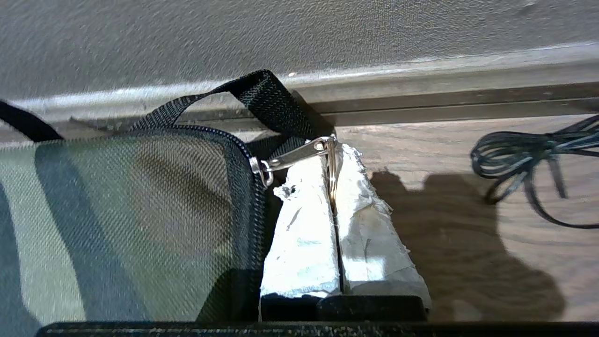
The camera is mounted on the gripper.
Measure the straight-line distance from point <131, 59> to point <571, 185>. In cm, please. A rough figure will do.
approximately 32 cm

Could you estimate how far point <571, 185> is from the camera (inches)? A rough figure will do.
approximately 9 in

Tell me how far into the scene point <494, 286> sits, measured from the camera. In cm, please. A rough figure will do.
approximately 22 cm

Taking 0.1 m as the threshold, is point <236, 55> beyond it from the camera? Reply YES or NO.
YES

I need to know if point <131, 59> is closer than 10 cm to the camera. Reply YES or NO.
NO

